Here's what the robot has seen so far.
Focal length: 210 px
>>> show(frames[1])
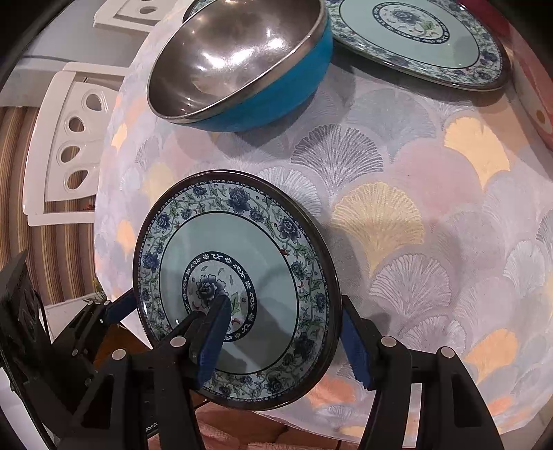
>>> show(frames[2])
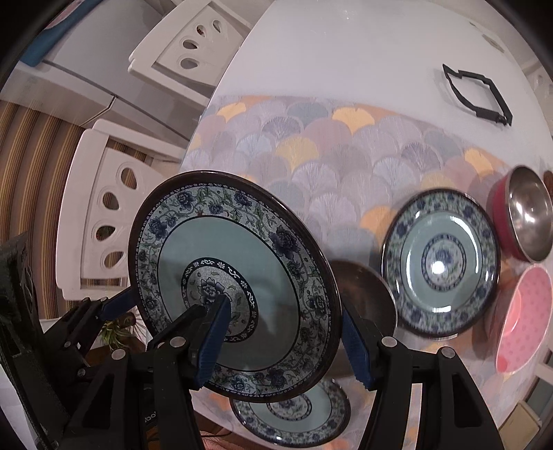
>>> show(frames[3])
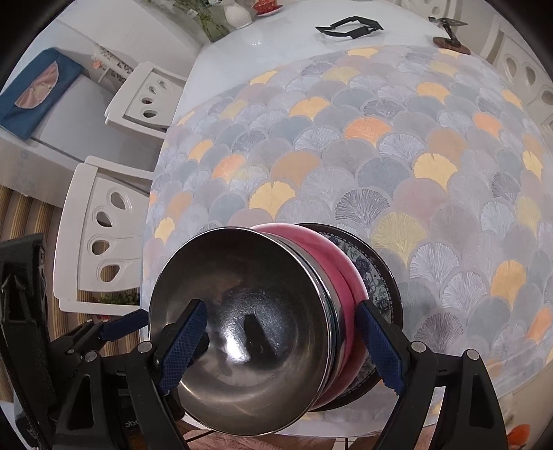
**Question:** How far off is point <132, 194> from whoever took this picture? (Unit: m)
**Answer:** 0.439

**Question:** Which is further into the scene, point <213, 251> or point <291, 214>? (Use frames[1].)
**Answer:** point <213, 251>

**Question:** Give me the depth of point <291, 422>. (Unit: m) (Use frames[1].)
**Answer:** 0.152

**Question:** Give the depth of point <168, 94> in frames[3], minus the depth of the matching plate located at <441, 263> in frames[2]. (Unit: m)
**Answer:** 0.340

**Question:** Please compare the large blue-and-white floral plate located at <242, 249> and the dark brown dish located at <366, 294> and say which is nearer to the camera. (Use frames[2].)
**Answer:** large blue-and-white floral plate

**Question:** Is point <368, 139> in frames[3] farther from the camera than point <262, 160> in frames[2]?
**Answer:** No.

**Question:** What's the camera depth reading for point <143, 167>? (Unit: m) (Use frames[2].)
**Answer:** 0.351

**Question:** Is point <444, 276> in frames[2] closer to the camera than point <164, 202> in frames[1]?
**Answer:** No.

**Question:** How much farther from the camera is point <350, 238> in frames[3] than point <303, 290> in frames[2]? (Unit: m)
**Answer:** 0.079

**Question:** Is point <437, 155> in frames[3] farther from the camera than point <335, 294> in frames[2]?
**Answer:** Yes.

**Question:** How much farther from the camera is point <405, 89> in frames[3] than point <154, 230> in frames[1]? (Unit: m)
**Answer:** 0.058

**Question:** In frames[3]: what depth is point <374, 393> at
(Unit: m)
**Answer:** 0.163

